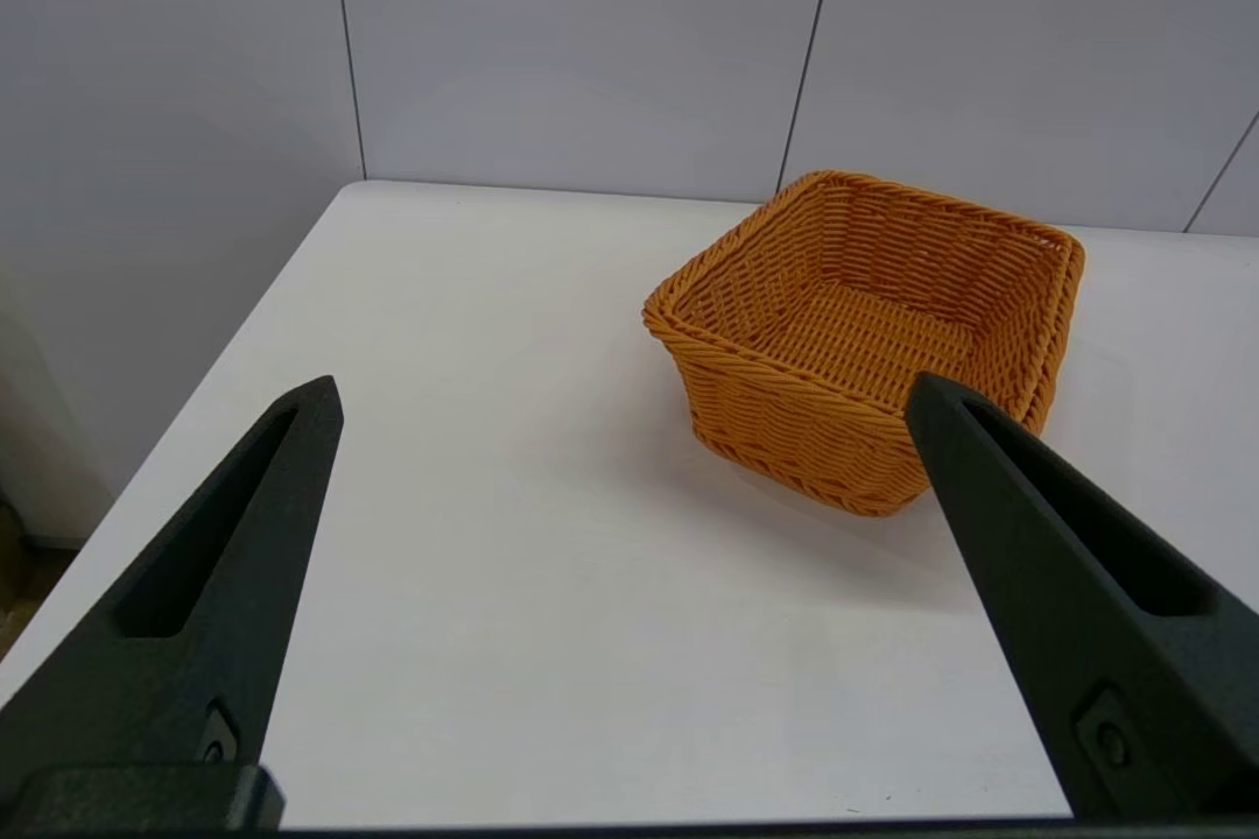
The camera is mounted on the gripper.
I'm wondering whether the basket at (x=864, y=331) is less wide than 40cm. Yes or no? yes
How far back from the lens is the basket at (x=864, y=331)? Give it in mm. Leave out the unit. 549
